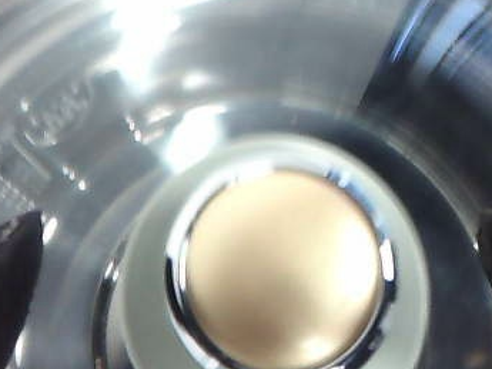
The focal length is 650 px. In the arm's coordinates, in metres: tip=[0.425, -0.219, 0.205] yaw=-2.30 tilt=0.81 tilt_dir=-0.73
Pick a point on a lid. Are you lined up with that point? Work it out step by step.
Lid: at (178, 43)
Going straight down, the gripper lands at: (264, 228)
Error right in the picture: about -0.031 m
Error up in the picture: about 0.087 m
Picture right, in the arm's axes = (cos(yaw), sin(yaw)) = (cos(-2.30), sin(-2.30)) = (-0.666, -0.746)
Picture up, in the arm's axes = (-sin(yaw), cos(yaw)) = (0.746, -0.666)
Move = error right * picture right + error up * picture up = -0.031 * (-0.666, -0.746) + 0.087 * (0.746, -0.666) = (0.086, -0.035) m
Target = tip + move = (0.425, -0.219) + (0.086, -0.035) = (0.511, -0.254) m
Distance to move = sqrt(0.086^2 + (-0.035)^2) = 0.093 m
Lined up (within 0.02 m)? 0.093 >= 0.02, so no
